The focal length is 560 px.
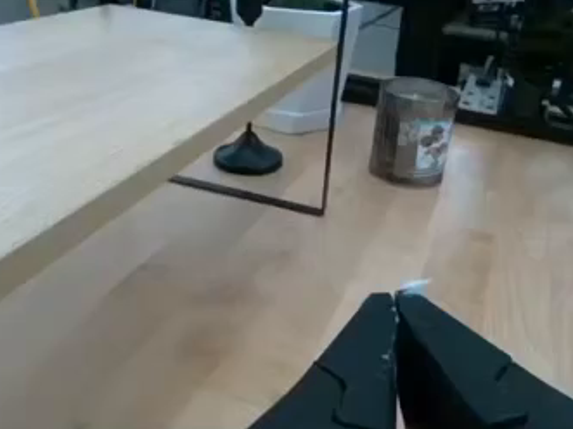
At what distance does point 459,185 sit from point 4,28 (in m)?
0.405

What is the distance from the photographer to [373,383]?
0.068 metres

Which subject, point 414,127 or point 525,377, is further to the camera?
point 414,127

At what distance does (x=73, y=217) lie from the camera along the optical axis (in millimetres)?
175

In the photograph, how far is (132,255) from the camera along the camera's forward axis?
41.3 cm

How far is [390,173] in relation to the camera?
1.771ft

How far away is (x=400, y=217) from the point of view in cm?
48.7

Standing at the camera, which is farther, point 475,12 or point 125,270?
point 475,12

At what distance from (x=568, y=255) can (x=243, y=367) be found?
0.958 feet

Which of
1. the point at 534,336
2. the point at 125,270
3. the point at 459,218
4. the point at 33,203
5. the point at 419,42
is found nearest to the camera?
the point at 33,203

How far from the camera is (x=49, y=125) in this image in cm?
23.1

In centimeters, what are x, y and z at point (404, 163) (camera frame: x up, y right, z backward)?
(4.9, 11.3, -52.8)

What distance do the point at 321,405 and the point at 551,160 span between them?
2.120ft

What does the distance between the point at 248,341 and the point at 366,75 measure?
590 mm

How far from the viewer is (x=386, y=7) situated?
3.525ft

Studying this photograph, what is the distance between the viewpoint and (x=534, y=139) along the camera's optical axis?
683 millimetres

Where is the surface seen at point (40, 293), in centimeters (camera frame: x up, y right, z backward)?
(-5.0, -15.5, -37.0)

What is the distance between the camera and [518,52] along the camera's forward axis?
675 mm

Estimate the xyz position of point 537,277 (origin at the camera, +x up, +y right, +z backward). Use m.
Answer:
(-0.048, 0.192, -0.412)

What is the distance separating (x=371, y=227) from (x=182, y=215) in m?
0.155

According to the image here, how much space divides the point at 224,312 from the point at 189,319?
0.022m

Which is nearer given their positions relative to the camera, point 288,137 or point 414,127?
point 414,127

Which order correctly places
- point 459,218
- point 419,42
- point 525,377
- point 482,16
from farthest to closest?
point 419,42
point 482,16
point 459,218
point 525,377
